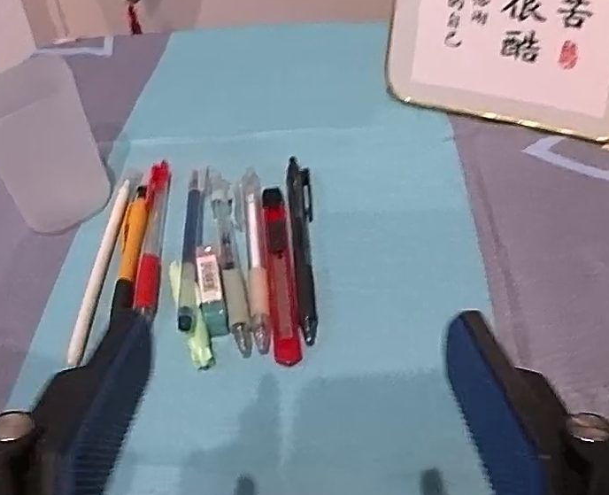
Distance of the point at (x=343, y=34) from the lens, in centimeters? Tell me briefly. Roughly 48.9 centimeters.
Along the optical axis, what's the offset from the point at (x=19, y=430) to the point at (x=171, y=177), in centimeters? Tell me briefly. Approximately 29.7 centimeters.
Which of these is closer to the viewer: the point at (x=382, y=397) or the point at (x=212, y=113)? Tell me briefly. The point at (x=382, y=397).
